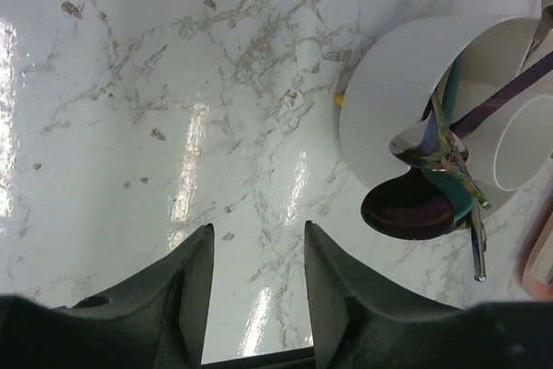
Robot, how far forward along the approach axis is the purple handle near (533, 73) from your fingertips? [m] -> 0.068
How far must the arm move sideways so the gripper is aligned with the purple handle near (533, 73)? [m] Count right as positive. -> 0.130
